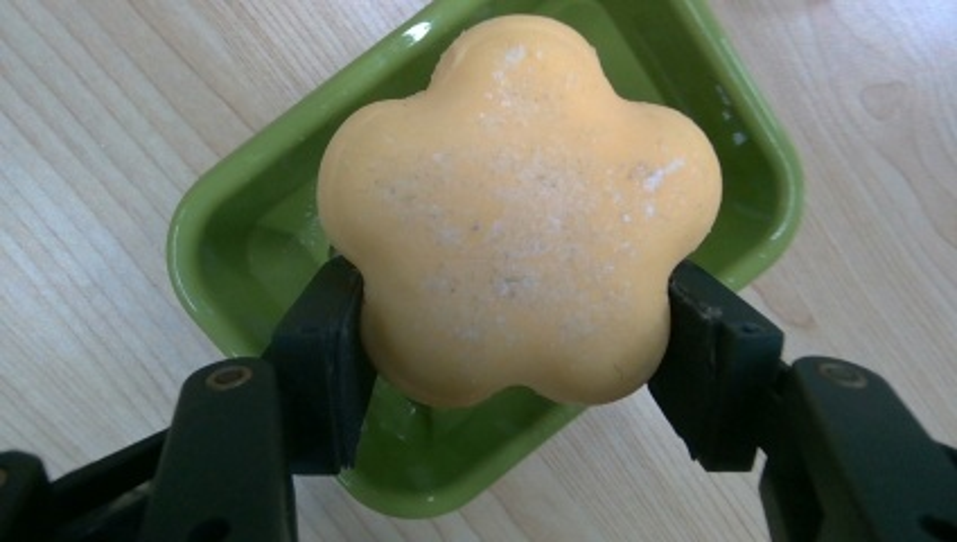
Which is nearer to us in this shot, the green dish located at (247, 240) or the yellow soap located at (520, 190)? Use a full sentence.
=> Between the green dish located at (247, 240) and the yellow soap located at (520, 190), the lens is nearest to the yellow soap.
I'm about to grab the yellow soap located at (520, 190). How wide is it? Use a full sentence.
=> Side to side, the width of the yellow soap located at (520, 190) is about 5.9 centimeters.
